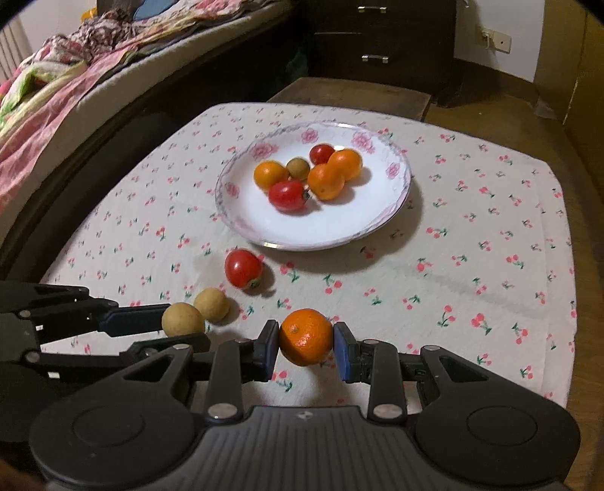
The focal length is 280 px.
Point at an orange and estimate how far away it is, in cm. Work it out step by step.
Pixel: (307, 337)
Edges: (306, 308), (306, 366)
Size in the image = 366 - 308 = 58 px
Physical size ≈ 3.0 cm
Depth = focal length × physical size / size in the image = 280 × 3.0 / 58 = 14.5 cm
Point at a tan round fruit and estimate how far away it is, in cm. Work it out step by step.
Pixel: (212, 304)
Edges: (202, 290), (224, 318)
Size in the image = √((224 - 202)² + (318 - 290)²) = 36 px
Physical size ≈ 2.8 cm
Depth = focal length × physical size / size in the image = 280 × 2.8 / 36 = 21.8 cm
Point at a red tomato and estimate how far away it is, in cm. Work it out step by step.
Pixel: (244, 269)
Edges: (234, 287), (251, 252)
Size in the image = √((251 - 234)² + (287 - 252)²) = 39 px
Physical size ≈ 3.1 cm
Depth = focal length × physical size / size in the image = 280 × 3.1 / 39 = 22.3 cm
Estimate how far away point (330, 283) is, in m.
0.227
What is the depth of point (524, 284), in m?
0.191
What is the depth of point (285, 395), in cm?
18.3
